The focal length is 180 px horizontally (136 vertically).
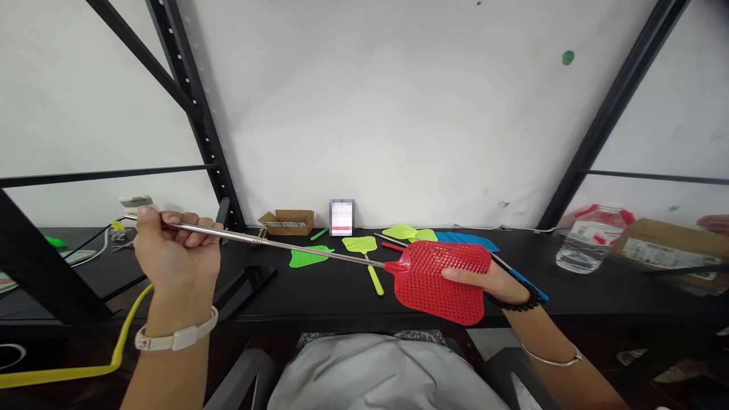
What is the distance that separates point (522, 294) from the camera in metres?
0.20

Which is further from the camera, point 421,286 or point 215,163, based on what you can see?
point 215,163

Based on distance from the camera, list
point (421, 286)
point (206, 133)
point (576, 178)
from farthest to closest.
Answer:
point (576, 178) > point (206, 133) > point (421, 286)

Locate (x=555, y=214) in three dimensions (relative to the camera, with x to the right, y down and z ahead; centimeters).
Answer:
(70.3, 4.4, 68.2)

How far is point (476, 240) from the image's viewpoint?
595 millimetres

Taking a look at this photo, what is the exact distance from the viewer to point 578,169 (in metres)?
0.60

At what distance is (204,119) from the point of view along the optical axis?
0.48 meters

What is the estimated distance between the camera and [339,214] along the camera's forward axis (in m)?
0.65

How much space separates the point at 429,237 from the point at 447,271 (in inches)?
16.88

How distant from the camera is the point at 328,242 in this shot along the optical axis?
1.862 ft

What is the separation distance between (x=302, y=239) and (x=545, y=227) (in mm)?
915

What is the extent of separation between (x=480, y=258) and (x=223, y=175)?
73.0 centimetres

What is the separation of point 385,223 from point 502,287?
1.688 ft

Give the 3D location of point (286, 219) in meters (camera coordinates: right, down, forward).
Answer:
(-0.309, 0.069, 0.681)

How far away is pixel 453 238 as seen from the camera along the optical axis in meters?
0.60

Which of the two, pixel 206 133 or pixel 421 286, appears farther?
pixel 206 133

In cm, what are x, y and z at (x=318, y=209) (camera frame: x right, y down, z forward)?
(-18.1, 1.9, 65.9)

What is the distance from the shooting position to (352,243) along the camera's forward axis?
555 millimetres

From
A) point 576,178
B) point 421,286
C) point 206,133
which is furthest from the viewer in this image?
point 576,178

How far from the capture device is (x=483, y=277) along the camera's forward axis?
0.593 feet

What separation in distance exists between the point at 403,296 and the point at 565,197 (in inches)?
32.79

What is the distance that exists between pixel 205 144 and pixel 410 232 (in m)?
0.72
